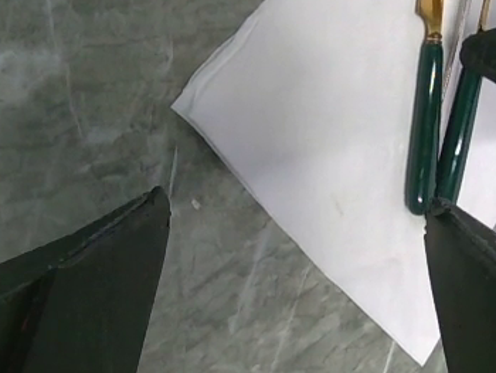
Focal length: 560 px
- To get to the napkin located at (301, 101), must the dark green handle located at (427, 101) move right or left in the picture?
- left
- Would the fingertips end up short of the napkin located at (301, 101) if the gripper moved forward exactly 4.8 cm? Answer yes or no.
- yes
